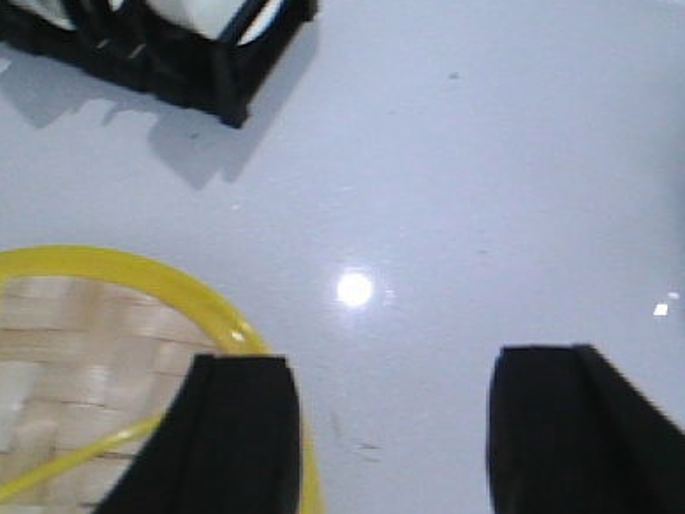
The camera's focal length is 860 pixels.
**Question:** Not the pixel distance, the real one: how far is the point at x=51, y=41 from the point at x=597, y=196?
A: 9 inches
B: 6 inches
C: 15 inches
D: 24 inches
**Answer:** C

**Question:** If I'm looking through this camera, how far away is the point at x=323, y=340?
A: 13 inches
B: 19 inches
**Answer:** B

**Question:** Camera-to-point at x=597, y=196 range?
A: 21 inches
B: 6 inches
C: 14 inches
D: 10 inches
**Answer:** A

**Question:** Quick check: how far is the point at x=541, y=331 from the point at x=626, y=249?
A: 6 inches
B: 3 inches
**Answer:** B

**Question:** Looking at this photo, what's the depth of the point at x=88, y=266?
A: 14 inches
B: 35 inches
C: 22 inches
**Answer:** A

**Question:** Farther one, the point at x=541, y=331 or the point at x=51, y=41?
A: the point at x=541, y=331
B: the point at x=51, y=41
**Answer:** B

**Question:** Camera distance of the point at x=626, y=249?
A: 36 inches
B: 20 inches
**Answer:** B

